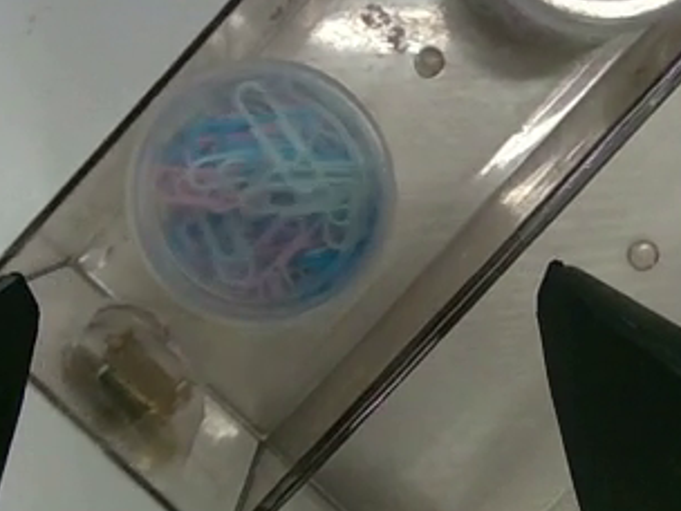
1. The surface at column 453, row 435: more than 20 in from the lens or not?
no
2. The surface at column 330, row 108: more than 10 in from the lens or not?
no
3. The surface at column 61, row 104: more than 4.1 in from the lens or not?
yes
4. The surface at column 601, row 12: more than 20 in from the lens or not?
no
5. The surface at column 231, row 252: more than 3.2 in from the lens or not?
yes
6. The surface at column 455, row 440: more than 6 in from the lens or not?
yes
